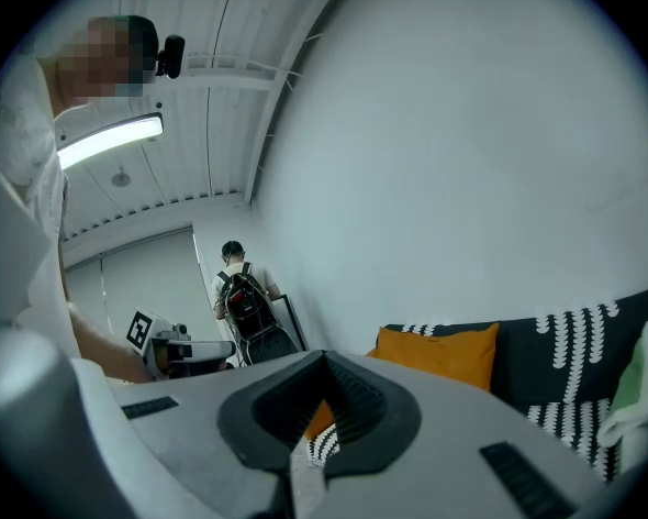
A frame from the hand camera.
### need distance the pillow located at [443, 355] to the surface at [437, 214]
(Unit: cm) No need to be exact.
About 52 centimetres apart.

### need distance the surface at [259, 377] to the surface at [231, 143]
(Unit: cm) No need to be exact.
About 231 centimetres apart.

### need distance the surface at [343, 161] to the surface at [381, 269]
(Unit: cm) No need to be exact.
About 67 centimetres apart.

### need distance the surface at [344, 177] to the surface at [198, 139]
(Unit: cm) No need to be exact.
About 171 centimetres apart.

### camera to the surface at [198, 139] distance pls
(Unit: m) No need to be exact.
The surface at [198, 139] sits about 1.31 metres away.

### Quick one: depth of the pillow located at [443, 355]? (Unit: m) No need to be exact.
I'd say 0.44 metres.

